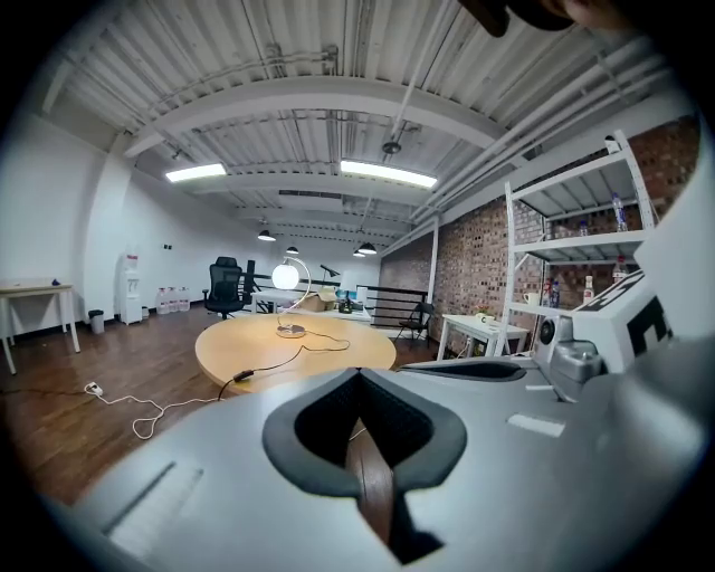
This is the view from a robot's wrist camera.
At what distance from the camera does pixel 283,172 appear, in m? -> 2.767 m
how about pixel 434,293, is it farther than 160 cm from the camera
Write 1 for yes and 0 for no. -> 1
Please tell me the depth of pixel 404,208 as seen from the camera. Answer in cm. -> 364.2 cm
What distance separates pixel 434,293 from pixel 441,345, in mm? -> 1484 mm
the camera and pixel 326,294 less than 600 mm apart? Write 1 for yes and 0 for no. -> 0
